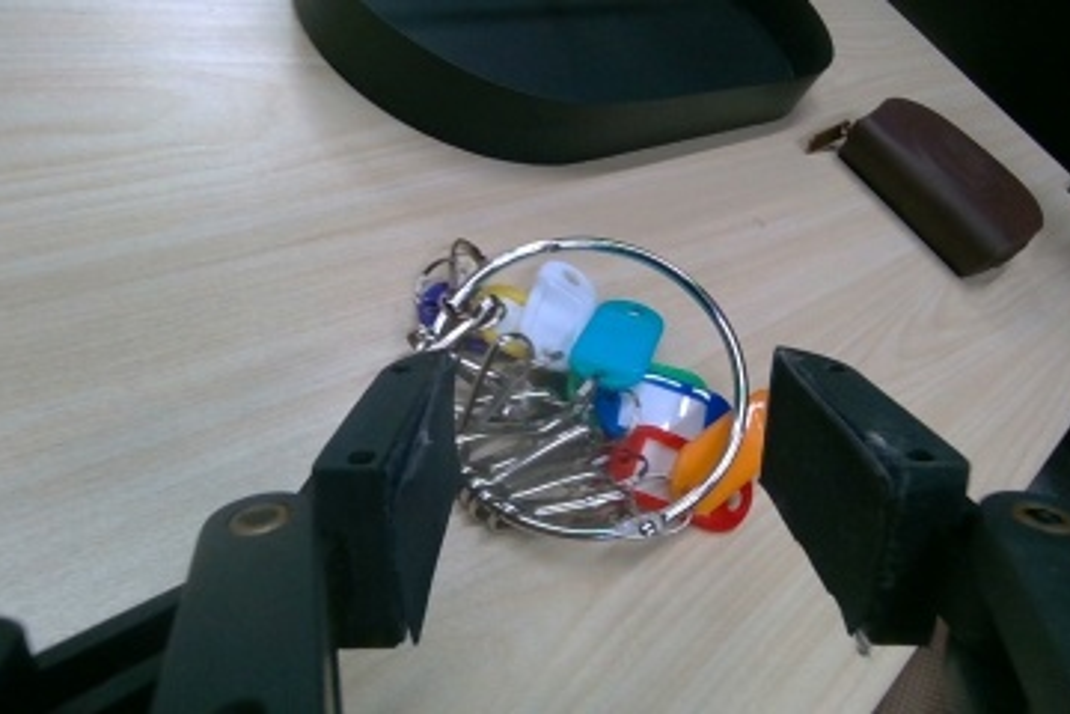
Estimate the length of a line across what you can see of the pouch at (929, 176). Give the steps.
Actual span: about 10.2 cm
Edges: (861, 119), (1018, 251)
Span in the image = sqrt((1018 - 861)^2 + (251 - 119)^2) = 205 px
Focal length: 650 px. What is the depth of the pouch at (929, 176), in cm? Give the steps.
Distance = focal length * actual span / span in the image = 650 * 10.2 / 205 = 32.3 cm
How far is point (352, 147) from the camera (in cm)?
21.0
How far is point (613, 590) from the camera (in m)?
0.166
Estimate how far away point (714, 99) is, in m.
0.275
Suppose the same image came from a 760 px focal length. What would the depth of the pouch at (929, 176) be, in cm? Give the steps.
Distance = focal length * actual span / span in the image = 760 * 10.2 / 205 = 37.8 cm
